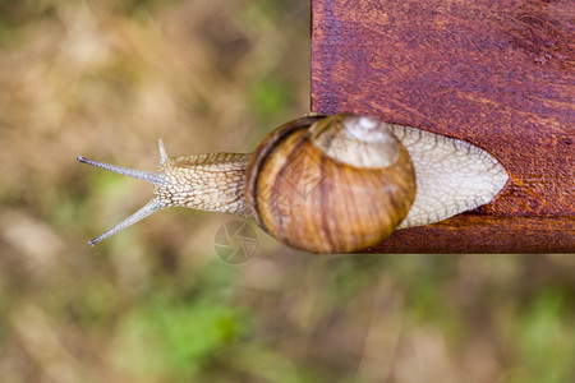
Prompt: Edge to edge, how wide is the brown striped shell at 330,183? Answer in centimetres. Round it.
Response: About 4cm, judging by the image.

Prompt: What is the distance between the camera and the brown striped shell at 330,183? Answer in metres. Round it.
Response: The depth is 0.19m.

